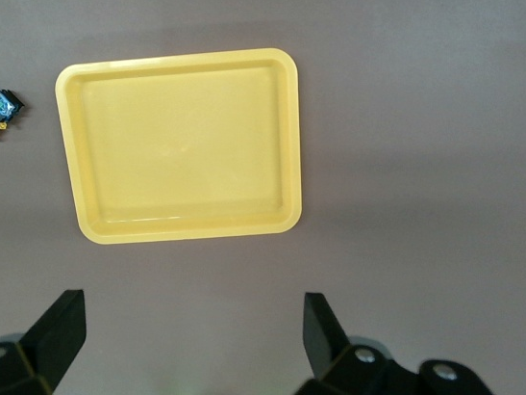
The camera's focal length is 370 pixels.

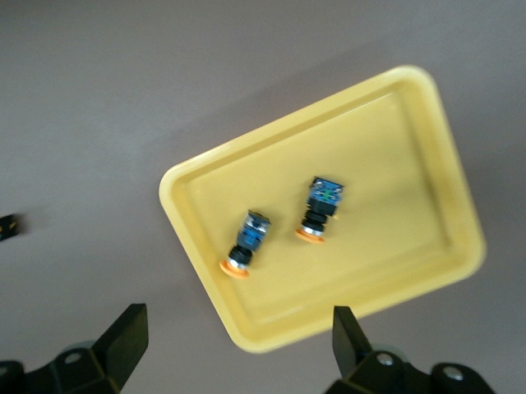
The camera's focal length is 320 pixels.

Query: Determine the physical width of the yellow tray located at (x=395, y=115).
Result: approx. 336 mm
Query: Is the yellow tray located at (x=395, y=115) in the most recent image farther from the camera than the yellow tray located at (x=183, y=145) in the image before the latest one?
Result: no
